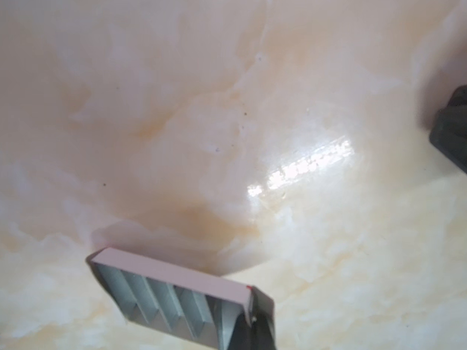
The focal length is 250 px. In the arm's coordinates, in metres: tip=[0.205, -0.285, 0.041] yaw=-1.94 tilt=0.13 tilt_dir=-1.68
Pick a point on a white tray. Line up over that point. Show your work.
White tray: pixel (172, 277)
Spot straight below the gripper: (238, 261)
Offset right in the image ≈ -0.026 m
Offset up in the image ≈ 0.020 m, after correcting for the viewing angle (in raw pixels, the point is below the landing spot)
Image right, in the arm's axes = (cos(yaw), sin(yaw)) = (cos(-1.94), sin(-1.94)) = (-0.361, -0.933)
Image up, in the arm's axes = (-sin(yaw), cos(yaw)) = (0.933, -0.361)
Move = offset right × image right + offset up × image up = -0.026 × (-0.361, -0.933) + 0.020 × (0.933, -0.361) = (0.028, 0.017) m
Goal = tip + move = (0.205, -0.285) + (0.028, 0.017) = (0.233, -0.268) m
Distance to move = √(0.028² + 0.017²) = 0.033 m
Already lined up (within 0.02 m)? 0.033 ≥ 0.02, so no
